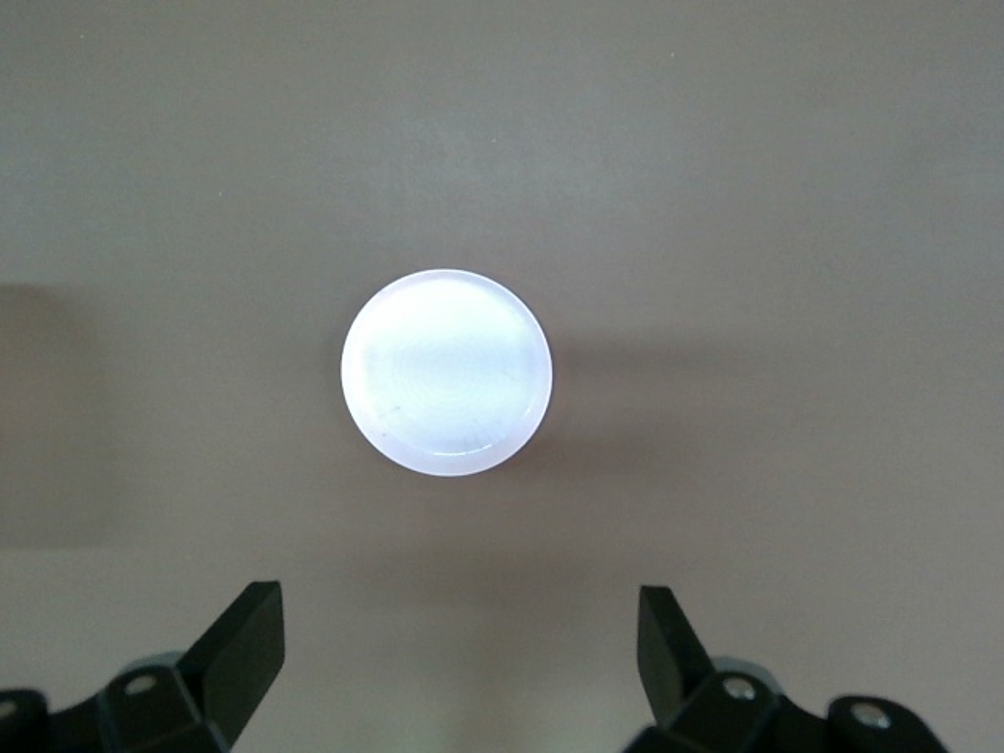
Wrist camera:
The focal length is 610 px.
Set the gripper width for the pale pink plate: how wide is it? Tell me briefly.
=> The width of the pale pink plate is 18.6 centimeters.
